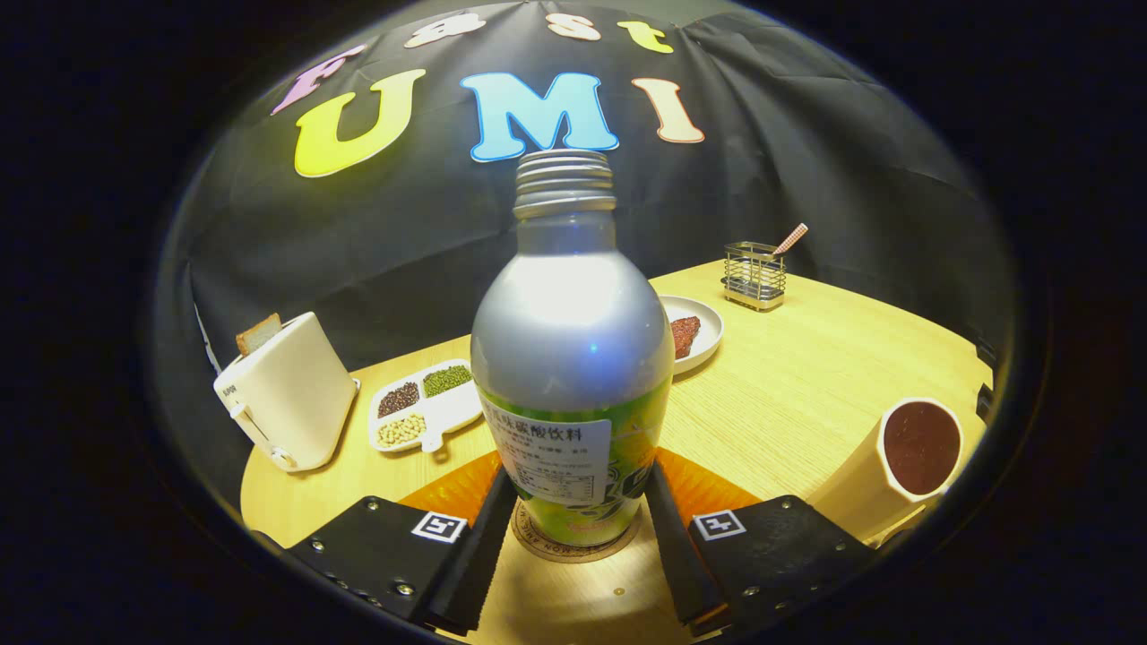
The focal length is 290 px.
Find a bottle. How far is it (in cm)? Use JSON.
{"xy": [571, 339], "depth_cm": 6.9}
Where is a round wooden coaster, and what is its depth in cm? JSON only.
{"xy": [567, 554], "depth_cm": 11.5}
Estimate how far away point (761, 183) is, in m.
0.670
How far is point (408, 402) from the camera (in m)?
0.297
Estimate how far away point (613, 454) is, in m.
0.083
